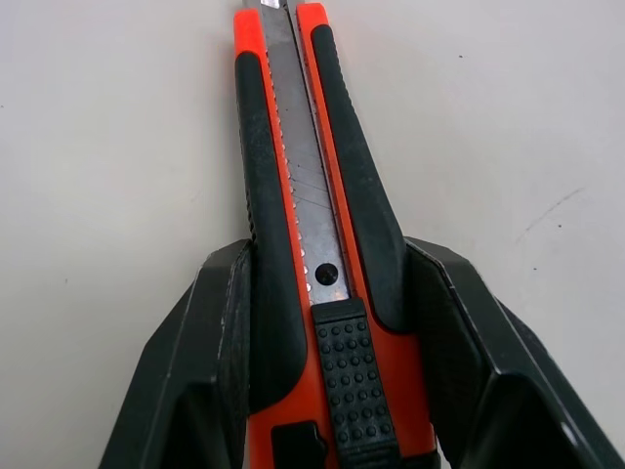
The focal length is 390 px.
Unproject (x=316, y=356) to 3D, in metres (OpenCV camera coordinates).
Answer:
(0.001, 0.024, 0.075)

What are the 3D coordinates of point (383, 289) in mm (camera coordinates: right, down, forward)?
(14, 11, 79)

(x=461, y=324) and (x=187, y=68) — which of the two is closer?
(x=461, y=324)

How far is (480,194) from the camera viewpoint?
117 mm

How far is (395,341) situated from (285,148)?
5.3 cm

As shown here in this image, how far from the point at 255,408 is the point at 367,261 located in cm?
3.6

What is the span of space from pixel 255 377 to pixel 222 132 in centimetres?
7.9

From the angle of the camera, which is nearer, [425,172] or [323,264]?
[323,264]

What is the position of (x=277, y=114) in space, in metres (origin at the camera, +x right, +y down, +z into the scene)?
(-0.009, -0.031, 0.101)

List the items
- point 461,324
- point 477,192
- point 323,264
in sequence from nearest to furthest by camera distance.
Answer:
point 461,324, point 323,264, point 477,192

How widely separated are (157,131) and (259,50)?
1.63 inches

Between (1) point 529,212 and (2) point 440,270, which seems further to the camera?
(1) point 529,212

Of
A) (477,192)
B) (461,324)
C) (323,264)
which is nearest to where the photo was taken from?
(461,324)

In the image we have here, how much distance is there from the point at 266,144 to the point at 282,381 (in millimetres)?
55

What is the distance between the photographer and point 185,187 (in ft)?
0.38

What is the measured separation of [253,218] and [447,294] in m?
0.04

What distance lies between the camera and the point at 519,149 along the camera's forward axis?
0.12 metres

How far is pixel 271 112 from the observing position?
100 mm

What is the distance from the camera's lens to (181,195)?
0.376 ft

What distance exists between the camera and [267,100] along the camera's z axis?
0.335 feet

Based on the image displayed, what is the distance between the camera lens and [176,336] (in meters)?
0.06

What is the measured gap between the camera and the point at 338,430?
69 mm

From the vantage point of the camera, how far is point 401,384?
7.3cm
